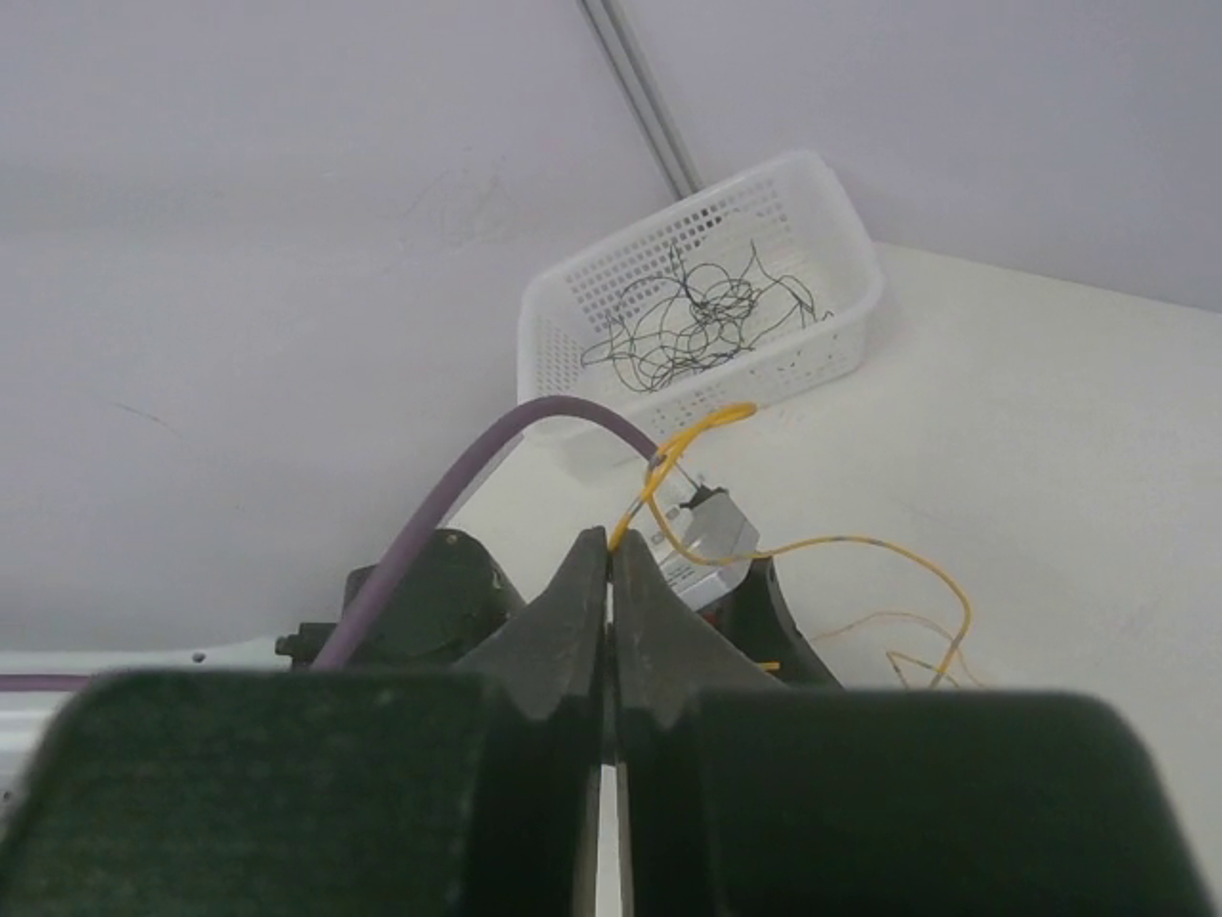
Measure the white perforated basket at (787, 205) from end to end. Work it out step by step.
Physical size ≈ 35.2 cm
Endpoints: (518, 391), (869, 240)
Size in the image = √((869 - 518)² + (391 - 240)²) = 382 px
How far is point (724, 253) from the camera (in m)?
0.83
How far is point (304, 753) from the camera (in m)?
0.03
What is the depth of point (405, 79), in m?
0.69
